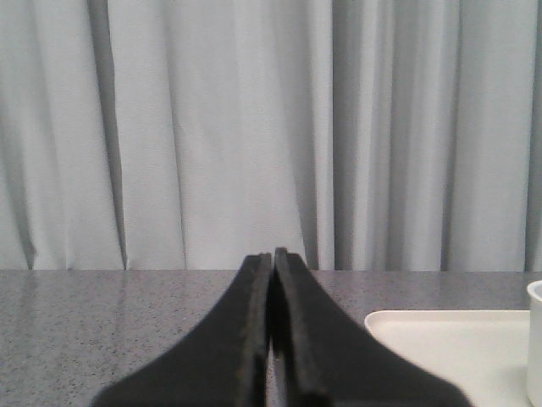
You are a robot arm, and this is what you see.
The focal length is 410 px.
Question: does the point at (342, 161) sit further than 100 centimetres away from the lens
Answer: No

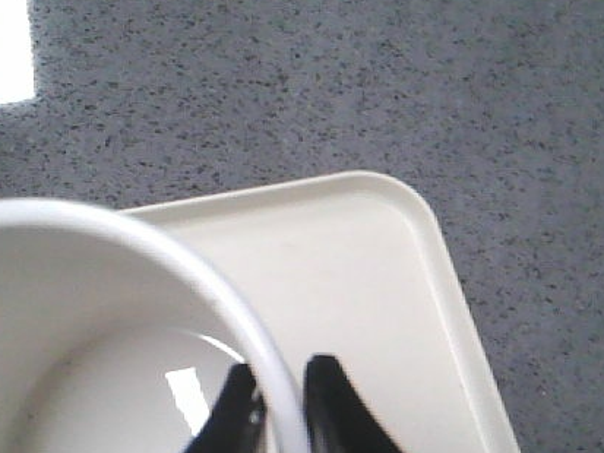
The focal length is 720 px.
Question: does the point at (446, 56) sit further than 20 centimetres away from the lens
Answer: Yes

